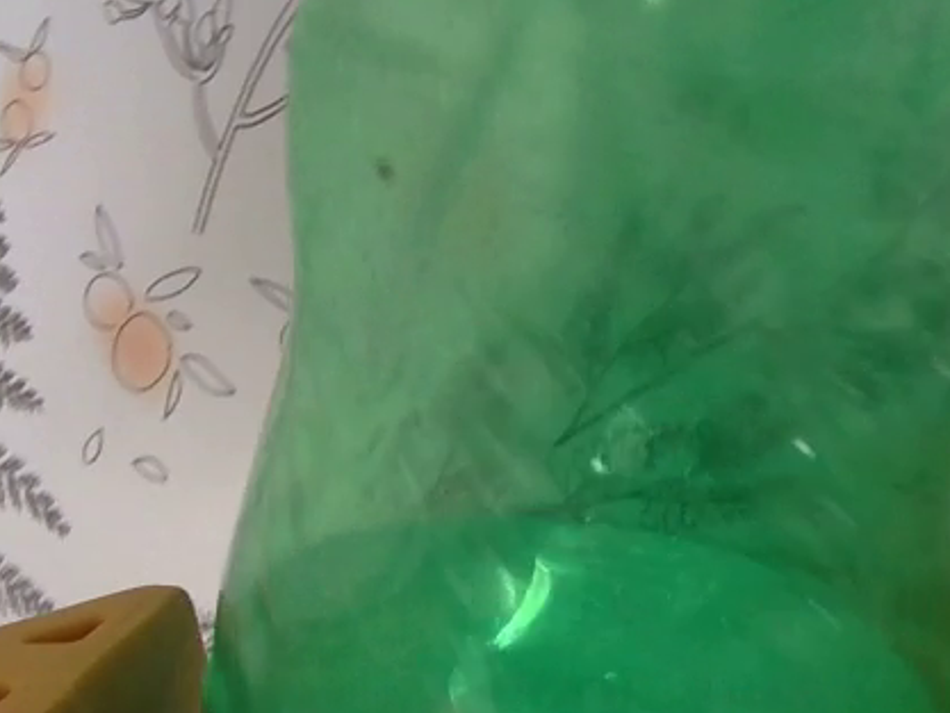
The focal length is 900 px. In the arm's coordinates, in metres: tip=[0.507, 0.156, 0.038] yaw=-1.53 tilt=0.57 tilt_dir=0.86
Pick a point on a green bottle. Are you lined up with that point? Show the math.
Green bottle: at (734, 119)
Spot straight below the gripper: (552, 632)
Gap right in the image ≈ 0.014 m
Gap up in the image ≈ 0.053 m
Image right, in the arm's axes = (cos(yaw), sin(yaw)) = (cos(-1.53), sin(-1.53)) = (0.041, -0.999)
Image up, in the arm's axes = (-sin(yaw), cos(yaw)) = (0.999, 0.041)
Move = gap right * image right + gap up * image up = 0.014 * (0.041, -0.999) + 0.053 * (0.999, 0.041) = (0.054, -0.012) m
Target = tip + move = (0.507, 0.156) + (0.054, -0.012) = (0.561, 0.144) m
Length of the move = sqrt(0.054^2 + (-0.012)^2) = 0.055 m
Lined up (within 0.02 m)? 0.055 >= 0.02, so no
